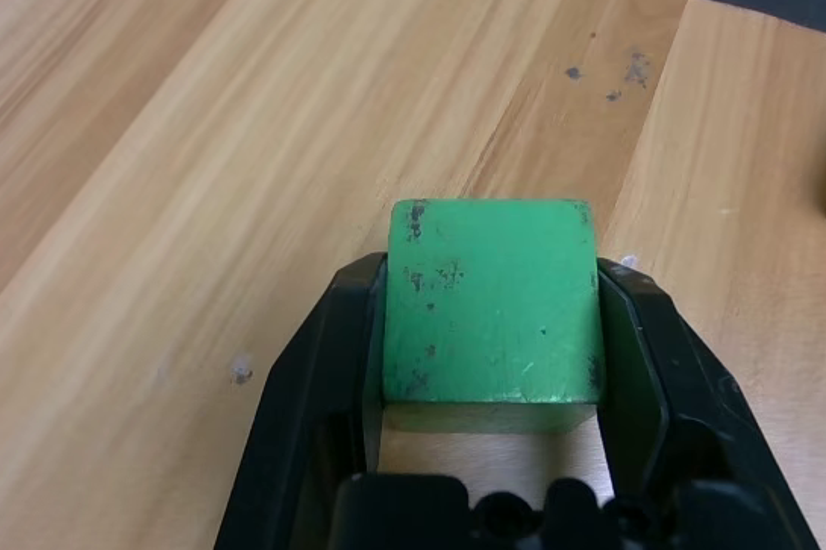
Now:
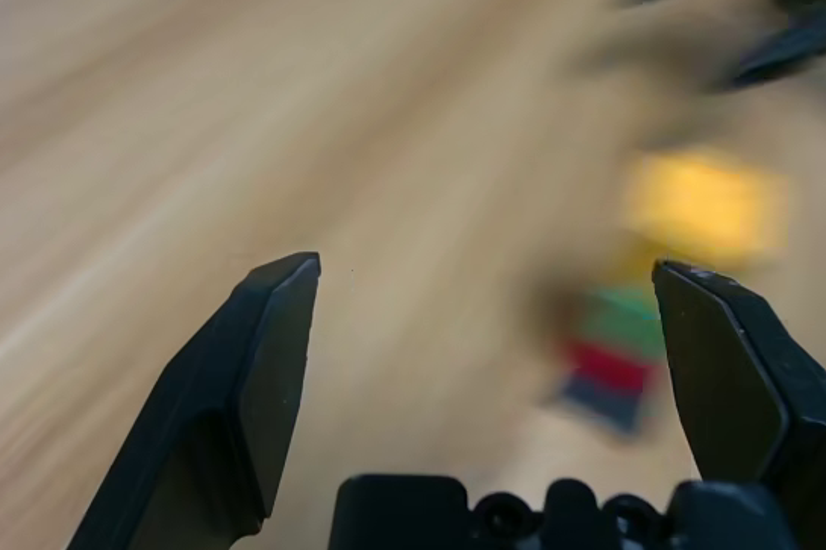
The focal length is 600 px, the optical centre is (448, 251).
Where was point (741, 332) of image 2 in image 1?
on the gripper
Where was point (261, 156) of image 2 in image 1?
out of view
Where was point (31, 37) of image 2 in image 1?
out of view
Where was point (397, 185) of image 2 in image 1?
out of view
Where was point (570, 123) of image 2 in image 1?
out of view
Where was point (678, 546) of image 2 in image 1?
on the gripper
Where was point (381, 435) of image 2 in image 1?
[409, 84]
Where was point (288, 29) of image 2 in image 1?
out of view
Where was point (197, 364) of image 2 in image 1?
on the gripper
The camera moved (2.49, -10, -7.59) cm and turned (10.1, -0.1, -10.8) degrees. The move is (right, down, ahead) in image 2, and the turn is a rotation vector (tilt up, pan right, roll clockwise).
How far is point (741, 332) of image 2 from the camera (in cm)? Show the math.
In image 1: it moves with the camera, so can't triangulate
Depth: about 9.1 cm
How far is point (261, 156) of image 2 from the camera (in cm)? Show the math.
In image 1: out of view, so can't triangulate
Depth: about 34.5 cm
